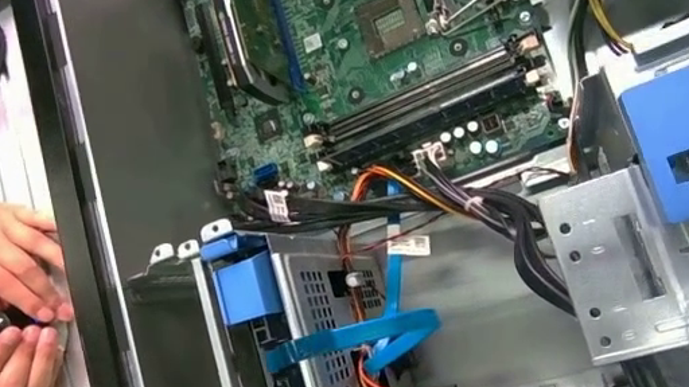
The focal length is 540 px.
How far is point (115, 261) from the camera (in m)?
0.263
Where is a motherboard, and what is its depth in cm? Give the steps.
Pixel: (358, 42)
Edge pixels: (202, 74), (538, 11)
Apparent size = sqrt((538 - 202)^2 + (74 - 11)^2) = 342 px
Real size: about 25.7 cm
Distance from the camera = focal length * real size / apparent size = 540 * 25.7 / 342 = 40.6 cm
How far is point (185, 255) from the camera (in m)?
0.256
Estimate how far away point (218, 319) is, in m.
0.254
